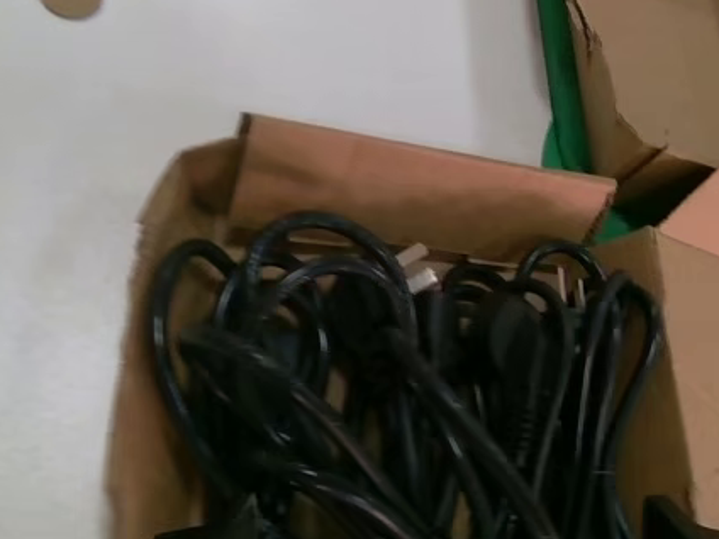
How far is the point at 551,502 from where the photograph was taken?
26.4cm

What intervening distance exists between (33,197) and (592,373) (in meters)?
0.236

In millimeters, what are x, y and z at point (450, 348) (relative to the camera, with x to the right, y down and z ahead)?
(37, 31, 265)

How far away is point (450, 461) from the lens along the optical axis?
0.744 feet

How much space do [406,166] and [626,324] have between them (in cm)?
12.6

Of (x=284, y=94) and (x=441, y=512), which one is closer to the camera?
(x=441, y=512)

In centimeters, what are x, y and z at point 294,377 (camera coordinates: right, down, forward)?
(-2.1, 3.5, 21.8)

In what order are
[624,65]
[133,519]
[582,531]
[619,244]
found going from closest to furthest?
[133,519] → [582,531] → [619,244] → [624,65]

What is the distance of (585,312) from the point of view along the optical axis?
0.279 m

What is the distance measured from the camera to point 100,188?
0.921 ft

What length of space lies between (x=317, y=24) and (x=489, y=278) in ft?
0.536

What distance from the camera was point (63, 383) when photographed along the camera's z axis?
0.821ft

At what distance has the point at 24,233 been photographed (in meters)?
0.265

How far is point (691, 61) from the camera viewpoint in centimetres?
43.9

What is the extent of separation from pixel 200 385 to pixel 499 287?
0.432 feet

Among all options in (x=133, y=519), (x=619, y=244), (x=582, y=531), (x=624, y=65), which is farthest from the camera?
(x=624, y=65)

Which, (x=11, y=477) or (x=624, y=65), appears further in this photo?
(x=624, y=65)

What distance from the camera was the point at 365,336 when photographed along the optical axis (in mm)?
262

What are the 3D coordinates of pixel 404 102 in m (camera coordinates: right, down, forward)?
(0.024, -0.089, 0.351)

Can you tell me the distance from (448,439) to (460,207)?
108 mm

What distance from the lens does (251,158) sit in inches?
9.98

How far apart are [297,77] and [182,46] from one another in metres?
0.056
